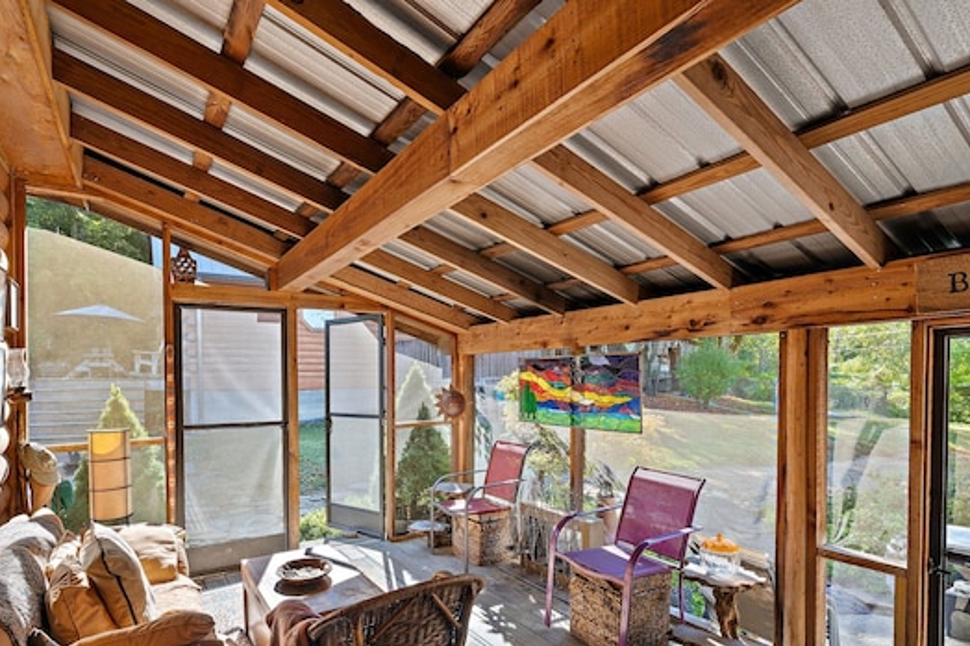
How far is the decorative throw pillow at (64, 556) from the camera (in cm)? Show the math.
Opposite edges: (65, 532), (65, 575)
Physical size ≈ 20.6 cm
Apparent size = 575 - 532 = 43 px
Focal length ≈ 540 px
Distance from the camera = focal length × physical size / apparent size = 540 × 20.6 / 43 = 258.7 cm
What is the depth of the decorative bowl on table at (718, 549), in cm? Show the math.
Opposite edges: (701, 549), (740, 549)
Physical size ≈ 24.3 cm
Apparent size = 740 - 701 = 39 px
Distance from the camera = focal length × physical size / apparent size = 540 × 24.3 / 39 = 336.5 cm
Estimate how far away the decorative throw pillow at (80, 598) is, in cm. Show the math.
Opposite edges: (60, 562), (86, 638)
Physical size ≈ 30.6 cm
Apparent size = √((86 - 60)² + (638 - 562)²) = 80 px
Distance from the camera = focal length × physical size / apparent size = 540 × 30.6 / 80 = 206.6 cm
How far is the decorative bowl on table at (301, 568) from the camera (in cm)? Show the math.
Opposite edges: (279, 576), (330, 565)
Physical size ≈ 28.9 cm
Apparent size = √((330 - 279)² + (576 - 565)²) = 52 px
Distance from the camera = focal length × physical size / apparent size = 540 × 28.9 / 52 = 300.1 cm
